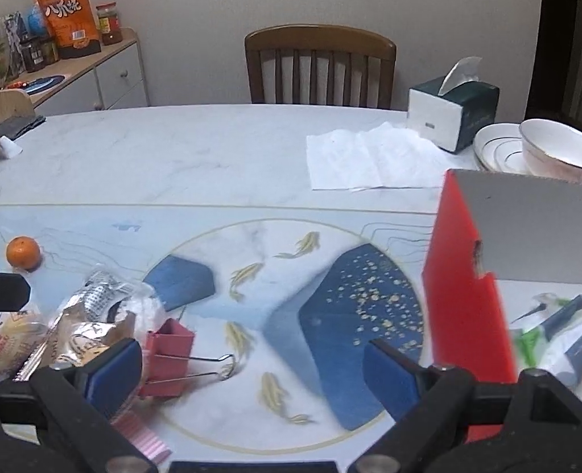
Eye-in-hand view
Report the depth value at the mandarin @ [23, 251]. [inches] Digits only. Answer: 14.4
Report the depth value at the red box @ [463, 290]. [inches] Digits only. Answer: 9.9
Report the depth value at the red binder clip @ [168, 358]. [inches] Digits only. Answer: 10.2
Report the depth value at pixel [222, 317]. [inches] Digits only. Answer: 13.2
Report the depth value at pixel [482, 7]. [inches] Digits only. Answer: 42.2
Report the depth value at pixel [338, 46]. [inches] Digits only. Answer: 45.4
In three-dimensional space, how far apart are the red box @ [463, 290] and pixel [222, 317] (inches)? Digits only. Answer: 7.4
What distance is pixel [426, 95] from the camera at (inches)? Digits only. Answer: 21.3
